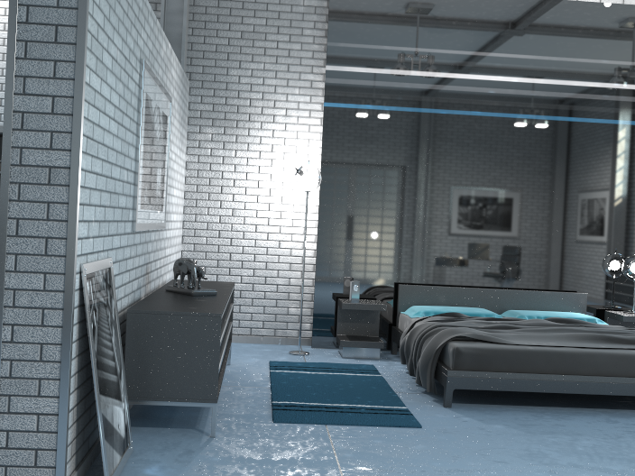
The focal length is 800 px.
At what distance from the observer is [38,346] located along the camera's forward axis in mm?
3240

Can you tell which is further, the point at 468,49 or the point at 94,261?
the point at 468,49

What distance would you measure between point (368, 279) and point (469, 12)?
277 centimetres

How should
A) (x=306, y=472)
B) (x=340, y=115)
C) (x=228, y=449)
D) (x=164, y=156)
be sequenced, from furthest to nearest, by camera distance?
(x=340, y=115), (x=164, y=156), (x=228, y=449), (x=306, y=472)

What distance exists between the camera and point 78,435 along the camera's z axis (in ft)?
11.5

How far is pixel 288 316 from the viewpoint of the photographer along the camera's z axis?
25.7ft

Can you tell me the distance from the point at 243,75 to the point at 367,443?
4.40m

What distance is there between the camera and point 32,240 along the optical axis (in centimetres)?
323

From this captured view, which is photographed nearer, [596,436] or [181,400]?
[181,400]

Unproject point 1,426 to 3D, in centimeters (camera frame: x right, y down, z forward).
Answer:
(-128, 77, 324)

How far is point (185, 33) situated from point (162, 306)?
3648mm

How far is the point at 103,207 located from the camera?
379cm

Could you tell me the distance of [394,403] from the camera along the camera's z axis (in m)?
5.44

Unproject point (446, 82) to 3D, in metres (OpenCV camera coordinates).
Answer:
(1.24, -1.50, 7.73)

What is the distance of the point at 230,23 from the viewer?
25.3ft

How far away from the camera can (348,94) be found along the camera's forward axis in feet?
25.2

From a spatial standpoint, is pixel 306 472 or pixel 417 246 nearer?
pixel 306 472

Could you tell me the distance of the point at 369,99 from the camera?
7682 millimetres

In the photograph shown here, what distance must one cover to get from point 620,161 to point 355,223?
267cm

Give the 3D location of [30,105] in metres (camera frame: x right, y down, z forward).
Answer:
(-1.16, -0.54, 3.22)

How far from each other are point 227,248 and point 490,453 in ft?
13.1

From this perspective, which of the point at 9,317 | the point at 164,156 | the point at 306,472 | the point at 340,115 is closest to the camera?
the point at 9,317

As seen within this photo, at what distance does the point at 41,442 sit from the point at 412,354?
11.3 feet
